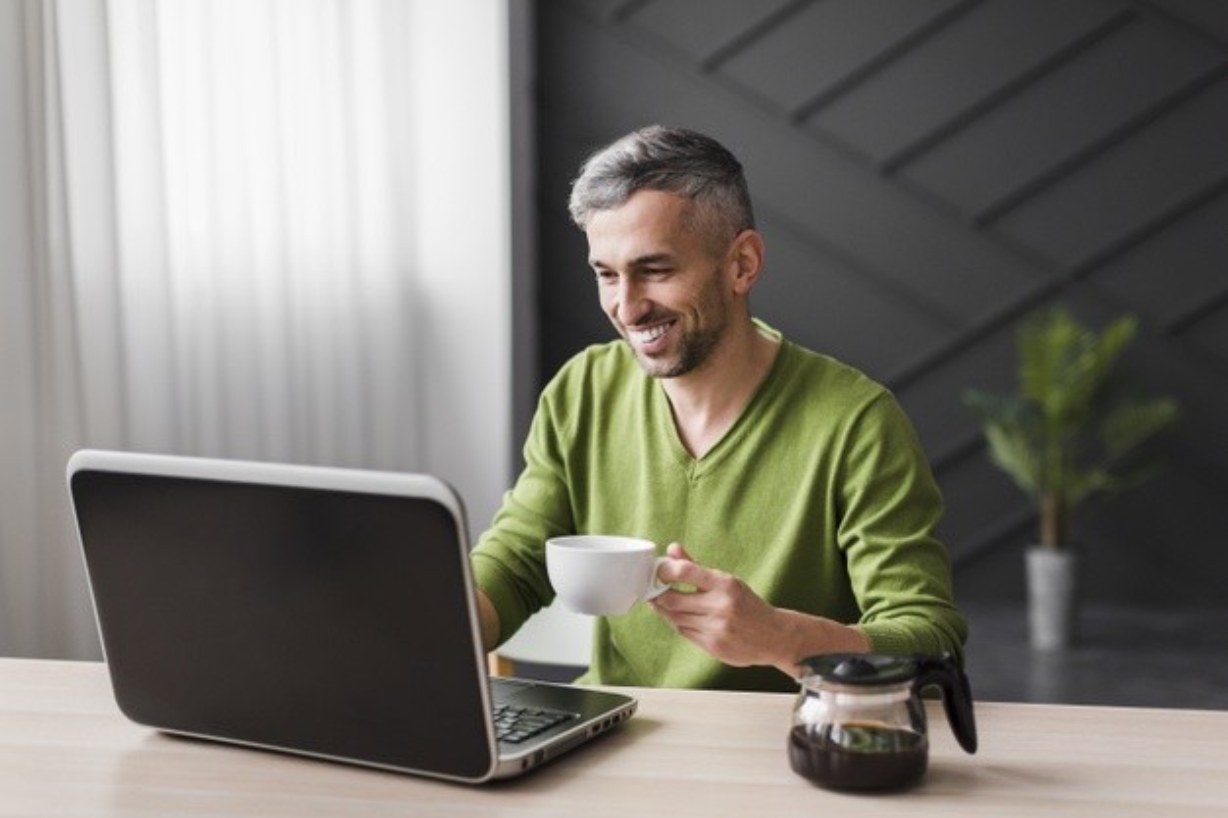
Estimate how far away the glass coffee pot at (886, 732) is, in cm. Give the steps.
Opposite edges: (789, 726), (976, 725)
Real size ≈ 14.8 cm
Apparent size = √((976 - 789)² + (726 - 725)²) = 187 px
Focal length ≈ 1580 px
Depth = focal length × real size / apparent size = 1580 × 14.8 / 187 = 125.0 cm
